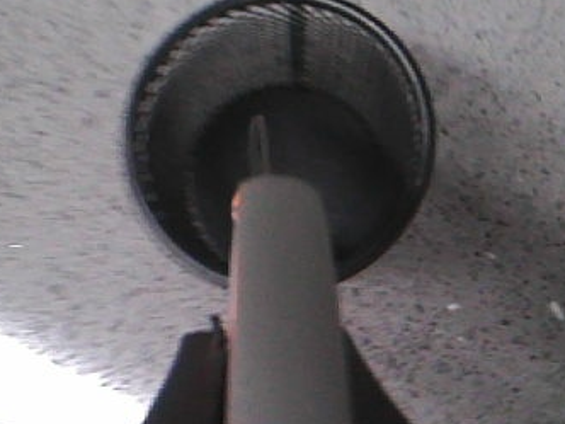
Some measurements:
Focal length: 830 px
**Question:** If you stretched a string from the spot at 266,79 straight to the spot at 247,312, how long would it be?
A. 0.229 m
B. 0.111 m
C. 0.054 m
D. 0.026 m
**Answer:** A

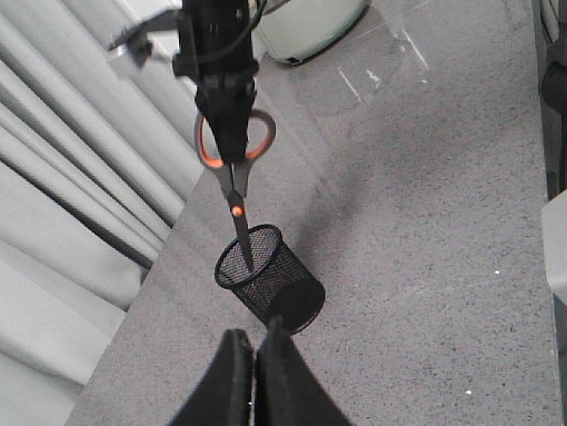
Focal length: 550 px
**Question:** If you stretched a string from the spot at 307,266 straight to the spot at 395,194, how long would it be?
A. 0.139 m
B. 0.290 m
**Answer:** A

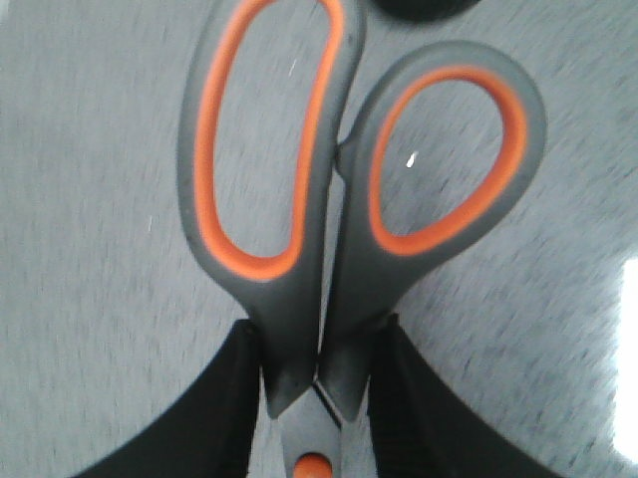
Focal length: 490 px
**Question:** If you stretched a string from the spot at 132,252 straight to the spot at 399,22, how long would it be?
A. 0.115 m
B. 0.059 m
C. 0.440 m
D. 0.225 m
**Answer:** D

